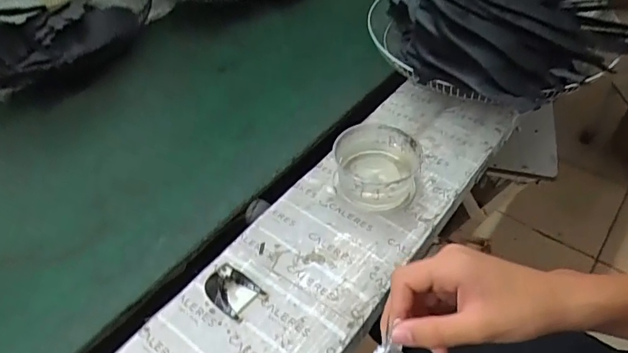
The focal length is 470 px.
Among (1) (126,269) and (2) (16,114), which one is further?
(2) (16,114)

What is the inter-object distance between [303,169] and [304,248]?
0.487 feet

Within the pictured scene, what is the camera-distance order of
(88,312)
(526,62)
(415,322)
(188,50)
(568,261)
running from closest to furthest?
(415,322) → (88,312) → (526,62) → (188,50) → (568,261)

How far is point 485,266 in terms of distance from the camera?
0.345m

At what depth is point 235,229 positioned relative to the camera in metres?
0.653

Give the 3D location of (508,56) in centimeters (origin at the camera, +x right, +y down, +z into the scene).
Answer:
(31.4, -19.4, 75.3)

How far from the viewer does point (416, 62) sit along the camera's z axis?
0.801 meters

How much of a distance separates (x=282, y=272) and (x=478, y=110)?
1.373 ft

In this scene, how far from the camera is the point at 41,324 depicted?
57.6 centimetres

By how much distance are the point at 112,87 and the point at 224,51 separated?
0.323 meters

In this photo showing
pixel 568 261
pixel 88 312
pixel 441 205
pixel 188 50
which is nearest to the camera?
pixel 88 312

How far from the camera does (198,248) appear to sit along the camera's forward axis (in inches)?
24.89

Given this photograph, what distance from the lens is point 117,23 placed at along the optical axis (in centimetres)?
103.2

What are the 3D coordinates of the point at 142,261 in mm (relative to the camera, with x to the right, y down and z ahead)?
(-226, 113, 616)

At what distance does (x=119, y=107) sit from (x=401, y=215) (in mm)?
538

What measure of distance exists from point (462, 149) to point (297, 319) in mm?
366

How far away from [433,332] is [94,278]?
0.464 meters

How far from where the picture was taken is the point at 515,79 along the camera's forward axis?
72.7 cm

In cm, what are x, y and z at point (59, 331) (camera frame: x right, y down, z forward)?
(-30.8, 18.8, 56.5)

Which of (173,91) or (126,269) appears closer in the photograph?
(126,269)

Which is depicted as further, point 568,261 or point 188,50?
point 568,261

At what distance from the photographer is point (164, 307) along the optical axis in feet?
1.795

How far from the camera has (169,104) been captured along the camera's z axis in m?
0.909
